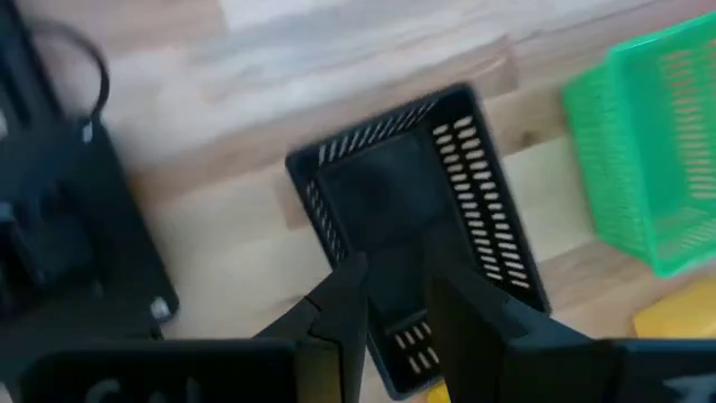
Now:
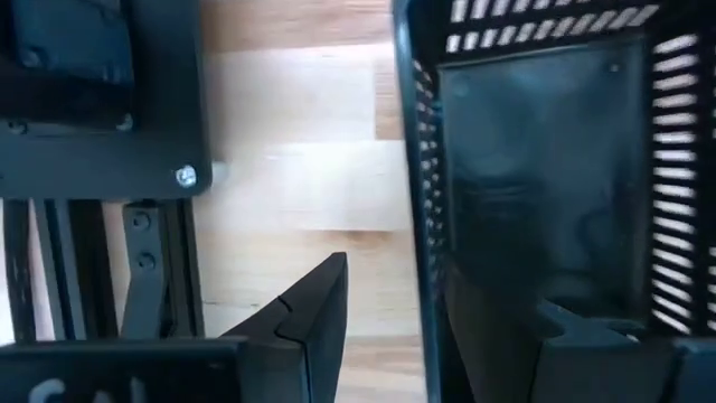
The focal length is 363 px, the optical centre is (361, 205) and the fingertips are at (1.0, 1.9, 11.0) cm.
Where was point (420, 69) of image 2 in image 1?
[307, 180]
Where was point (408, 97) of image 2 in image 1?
[306, 200]
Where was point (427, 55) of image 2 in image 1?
[309, 172]
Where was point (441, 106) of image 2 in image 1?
[325, 194]
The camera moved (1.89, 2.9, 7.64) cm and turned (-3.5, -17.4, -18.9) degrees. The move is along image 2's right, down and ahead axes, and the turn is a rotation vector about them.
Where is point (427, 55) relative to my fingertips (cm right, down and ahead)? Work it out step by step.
Same point in image 1: (309, 172)
Lens distortion: small
Corrected for the turn = (309, 172) rotated by (3.5, 17.4, 18.9) degrees = (436, 152)
Shift in y = 152 - 55 = 97 px
Pixels from centre = 152 - 205 = -53 px
Depth = (focal length × move down - pixels from centre × move ahead) / shift = (363 × 2.9 - (-53) × 7.64) / 97 = (1052.7 - (-404.92)) / 97 = 1457.62 / 97 = 15.0 cm
Right of the camera = (x - centre x) × depth / focal length = (427 - 361) × 15.0 / 363 = 2.7 cm
Down from the camera = (y - centre y) × depth / focal length = (55 - 205) × 15.0 / 363 = -6.2 cm
Offset = (right, down, depth) - fingertips = (2.7, -6.2, 15.0) - (1.0, 1.9, 11.0) = (1.7, -8.1, 4.0) cm
Would the fingertips close on that exact spot? no
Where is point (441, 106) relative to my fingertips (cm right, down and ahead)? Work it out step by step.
Same point in image 1: (325, 194)
Lens distortion: small
Corrected for the turn = (325, 194) rotated by (3.5, 17.4, 18.9) degrees = (444, 179)
Shift in y = 179 - 106 = 73 px
Pixels from centre = 179 - 205 = -26 px
Depth = (focal length × move down - pixels from centre × move ahead) / shift = (363 × 2.9 - (-26) × 7.64) / 73 = (1052.7 - (-198.64)) / 73 = 1251.34 / 73 = 17.1 cm
Right of the camera = (x - centre x) × depth / focal length = (441 - 361) × 17.1 / 363 = 3.8 cm
Down from the camera = (y - centre y) × depth / focal length = (106 - 205) × 17.1 / 363 = -4.7 cm
Offset = (right, down, depth) - fingertips = (3.8, -4.7, 17.1) - (1.0, 1.9, 11.0) = (2.8, -6.6, 6.1) cm
Would the fingertips close on that exact spot? no
